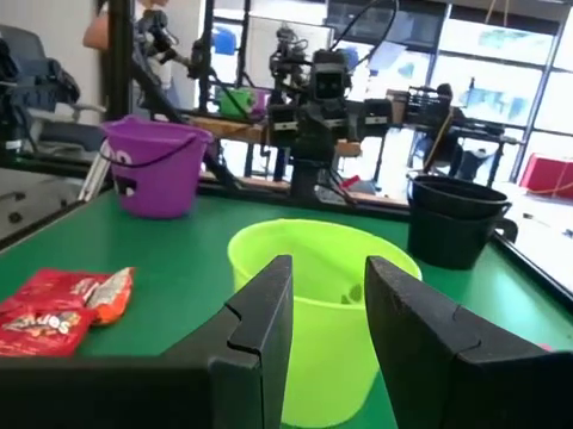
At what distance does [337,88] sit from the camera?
588 mm

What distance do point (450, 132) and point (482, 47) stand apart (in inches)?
41.36

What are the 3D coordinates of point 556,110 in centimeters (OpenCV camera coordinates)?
(311.5, -120.4, 431.8)

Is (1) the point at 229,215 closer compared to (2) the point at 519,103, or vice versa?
(1) the point at 229,215

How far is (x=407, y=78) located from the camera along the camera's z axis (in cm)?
464.4

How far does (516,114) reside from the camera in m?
4.49

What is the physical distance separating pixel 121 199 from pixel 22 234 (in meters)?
0.14

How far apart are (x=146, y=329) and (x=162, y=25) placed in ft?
6.24

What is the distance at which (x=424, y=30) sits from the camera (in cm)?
448.6

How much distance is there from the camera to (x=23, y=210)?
9.043 feet

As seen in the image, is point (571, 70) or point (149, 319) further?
point (571, 70)

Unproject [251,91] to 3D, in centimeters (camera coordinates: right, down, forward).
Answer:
(-20.1, -71.1, 224.4)

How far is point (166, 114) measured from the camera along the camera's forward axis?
73.1cm

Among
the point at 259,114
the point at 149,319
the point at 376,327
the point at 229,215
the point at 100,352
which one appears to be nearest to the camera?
the point at 376,327

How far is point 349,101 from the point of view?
1.904ft

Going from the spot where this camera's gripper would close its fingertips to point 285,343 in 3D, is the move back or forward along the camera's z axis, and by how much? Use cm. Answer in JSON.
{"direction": "back", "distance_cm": 2.1}

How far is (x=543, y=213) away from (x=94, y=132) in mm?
4420

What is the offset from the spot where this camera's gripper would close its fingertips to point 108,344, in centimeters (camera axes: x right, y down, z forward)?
(-16.9, 9.5, 23.2)

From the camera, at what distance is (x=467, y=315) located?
0.07m

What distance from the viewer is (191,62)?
7.118 ft

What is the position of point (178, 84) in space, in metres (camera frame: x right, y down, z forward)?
(-0.593, -0.720, 2.160)

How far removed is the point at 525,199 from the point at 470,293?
187.96 inches

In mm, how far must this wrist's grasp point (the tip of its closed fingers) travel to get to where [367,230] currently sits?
606

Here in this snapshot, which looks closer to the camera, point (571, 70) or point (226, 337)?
point (226, 337)

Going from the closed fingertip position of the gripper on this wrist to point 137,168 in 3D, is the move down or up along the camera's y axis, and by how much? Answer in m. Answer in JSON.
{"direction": "up", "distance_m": 0.083}

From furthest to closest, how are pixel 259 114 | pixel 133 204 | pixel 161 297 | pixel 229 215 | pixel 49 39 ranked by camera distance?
pixel 49 39 → pixel 259 114 → pixel 229 215 → pixel 133 204 → pixel 161 297

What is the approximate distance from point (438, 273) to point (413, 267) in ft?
0.97
